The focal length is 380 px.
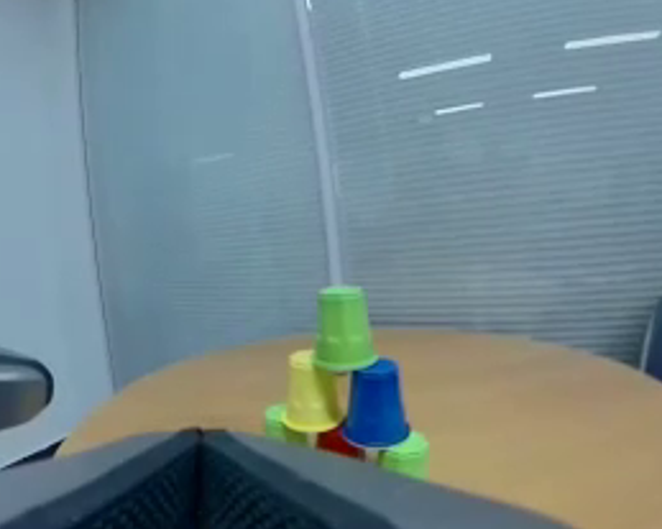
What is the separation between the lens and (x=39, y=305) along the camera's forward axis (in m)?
1.26

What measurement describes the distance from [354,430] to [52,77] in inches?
74.59

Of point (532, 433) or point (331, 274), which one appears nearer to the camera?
point (532, 433)

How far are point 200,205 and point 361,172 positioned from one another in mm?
563

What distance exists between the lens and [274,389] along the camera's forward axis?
724mm

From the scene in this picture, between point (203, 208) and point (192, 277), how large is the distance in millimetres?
255

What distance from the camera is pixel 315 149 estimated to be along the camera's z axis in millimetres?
1116

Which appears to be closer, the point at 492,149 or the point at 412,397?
the point at 412,397

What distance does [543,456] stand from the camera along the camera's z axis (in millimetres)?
475

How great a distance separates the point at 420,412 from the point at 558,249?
0.61 m

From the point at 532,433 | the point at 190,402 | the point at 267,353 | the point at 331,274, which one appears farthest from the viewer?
the point at 331,274

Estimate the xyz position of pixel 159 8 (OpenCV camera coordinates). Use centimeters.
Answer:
(-60.6, -100.1, 120.4)

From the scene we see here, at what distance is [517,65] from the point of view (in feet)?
3.05

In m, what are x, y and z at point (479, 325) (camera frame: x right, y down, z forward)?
(0.397, 0.162, 1.057)

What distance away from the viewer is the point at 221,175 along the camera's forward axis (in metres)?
1.23

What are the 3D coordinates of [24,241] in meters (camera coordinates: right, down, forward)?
(-1.211, -0.080, 1.217)

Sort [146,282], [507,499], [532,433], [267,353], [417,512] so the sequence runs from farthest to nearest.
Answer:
[146,282] → [267,353] → [532,433] → [507,499] → [417,512]

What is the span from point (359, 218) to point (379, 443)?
0.79 metres

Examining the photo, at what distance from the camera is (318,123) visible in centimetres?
108.8

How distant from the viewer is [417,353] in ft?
2.90

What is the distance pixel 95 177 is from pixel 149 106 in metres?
0.42

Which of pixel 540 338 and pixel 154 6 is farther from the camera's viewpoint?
pixel 154 6

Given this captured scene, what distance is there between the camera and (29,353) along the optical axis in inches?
47.76
